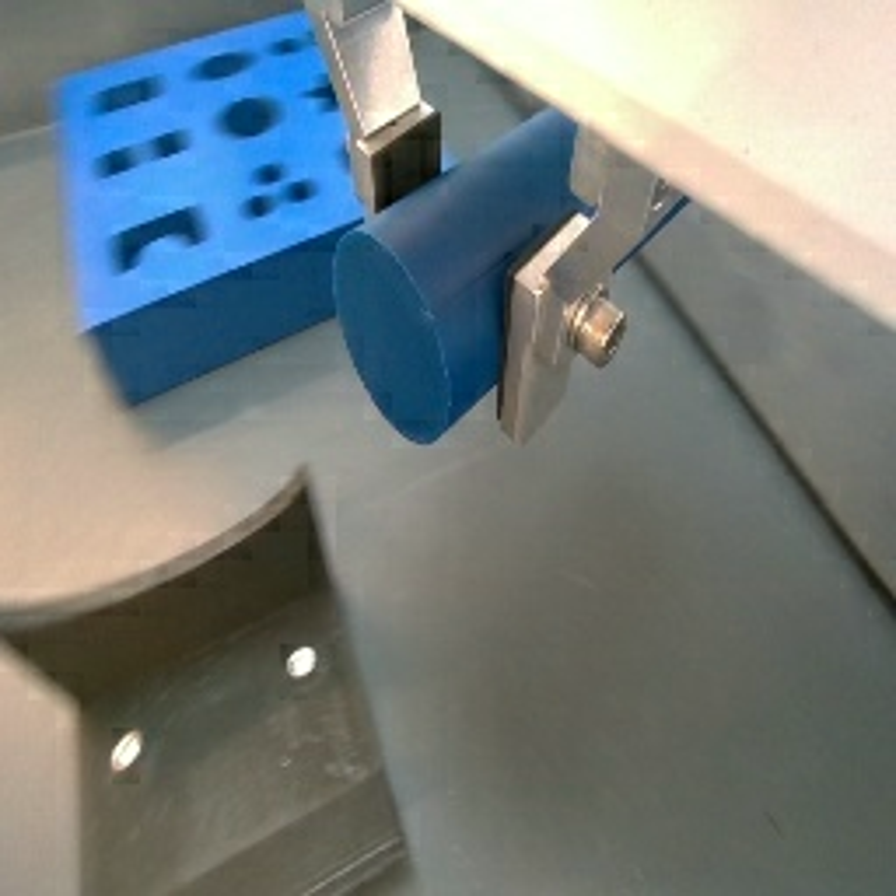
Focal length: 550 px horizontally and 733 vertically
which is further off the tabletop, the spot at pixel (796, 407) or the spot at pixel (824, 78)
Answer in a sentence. The spot at pixel (824, 78) is higher.
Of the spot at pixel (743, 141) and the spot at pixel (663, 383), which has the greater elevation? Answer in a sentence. It's the spot at pixel (743, 141).
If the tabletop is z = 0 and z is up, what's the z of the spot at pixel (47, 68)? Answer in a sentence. Its height is 3.1 centimetres.
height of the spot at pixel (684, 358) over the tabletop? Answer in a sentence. Its height is 0.0 centimetres.
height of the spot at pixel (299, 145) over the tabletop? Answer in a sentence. It's 5.0 centimetres up.
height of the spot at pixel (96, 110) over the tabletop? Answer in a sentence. It's 4.8 centimetres up.
